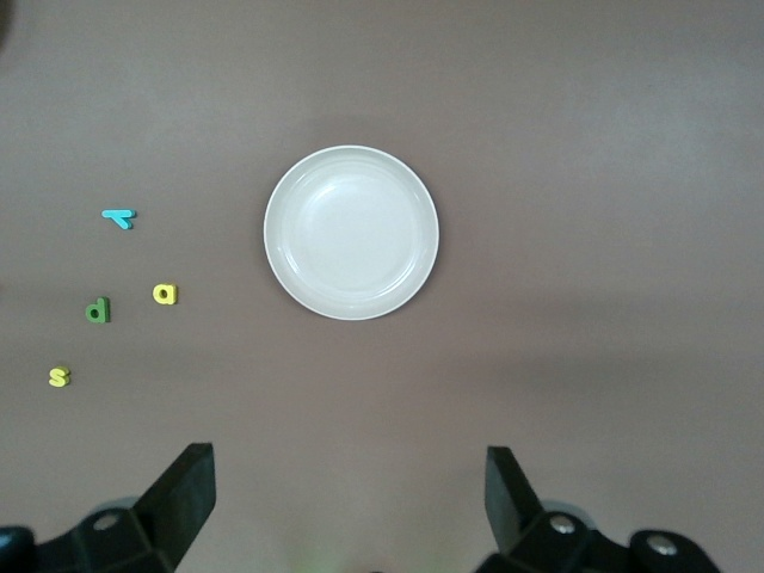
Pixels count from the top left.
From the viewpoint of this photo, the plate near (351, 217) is 54.0 centimetres away.
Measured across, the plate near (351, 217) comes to 19.8 centimetres.
